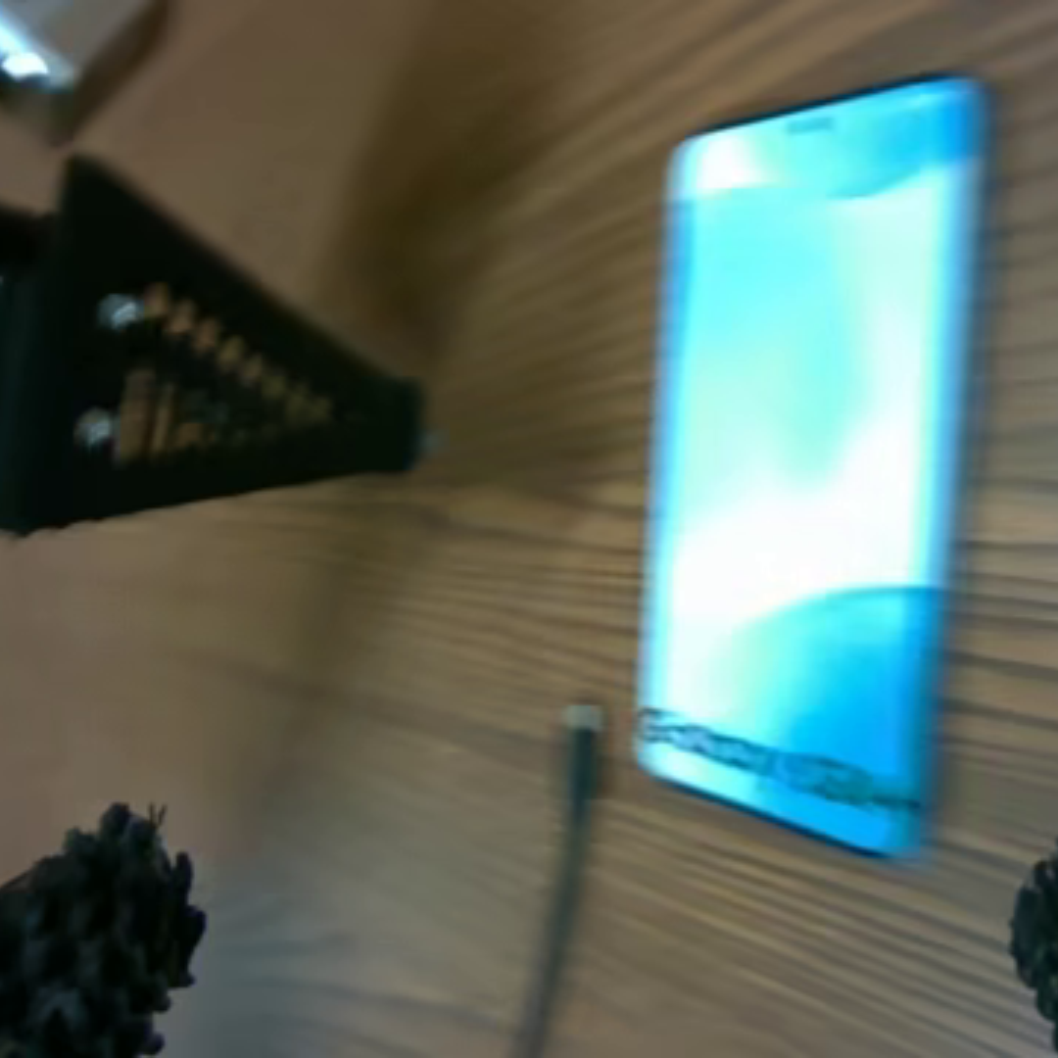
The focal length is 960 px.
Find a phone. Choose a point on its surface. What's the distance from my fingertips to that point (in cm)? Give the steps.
Where the fingertips would meet: pixel (627, 874), depth ~ 9.5 cm
Phone: pixel (830, 189), depth ~ 20.1 cm
Forward = object depth - fingertip depth = 20.1 - 9.5 = 10.6 cm
Right of the fingertips ~ 4.3 cm
Down from the fingertips ~ -10.6 cm
Total distance = sqrt(forward**2 + right**2 + down**2) = sqrt(10.6**2 + 4.3**2 + (-10.6)**2) = 15.6 cm
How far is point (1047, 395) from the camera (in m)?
0.176
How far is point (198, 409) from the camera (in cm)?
17.8
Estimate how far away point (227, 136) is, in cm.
40.8
